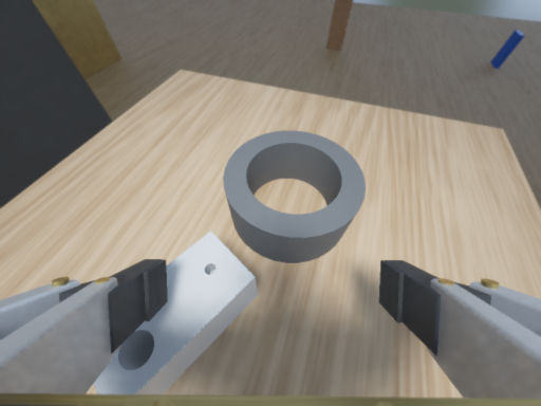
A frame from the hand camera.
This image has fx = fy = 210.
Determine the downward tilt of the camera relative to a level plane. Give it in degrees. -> 55
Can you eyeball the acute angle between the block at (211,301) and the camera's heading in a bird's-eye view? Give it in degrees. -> 44
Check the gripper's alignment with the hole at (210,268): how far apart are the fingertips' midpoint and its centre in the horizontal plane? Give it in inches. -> 1.5
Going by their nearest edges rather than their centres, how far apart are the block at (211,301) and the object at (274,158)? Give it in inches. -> 0.8
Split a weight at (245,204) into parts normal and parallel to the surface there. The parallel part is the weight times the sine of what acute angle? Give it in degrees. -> 0
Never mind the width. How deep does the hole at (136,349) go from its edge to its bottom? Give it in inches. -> 1.2
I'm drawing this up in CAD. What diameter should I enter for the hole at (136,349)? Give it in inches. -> 0.6
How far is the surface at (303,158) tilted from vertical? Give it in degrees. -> 0
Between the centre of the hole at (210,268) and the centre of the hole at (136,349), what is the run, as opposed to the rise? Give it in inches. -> 1.9
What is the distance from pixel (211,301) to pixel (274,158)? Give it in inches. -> 5.3
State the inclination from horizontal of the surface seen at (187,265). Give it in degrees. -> 0
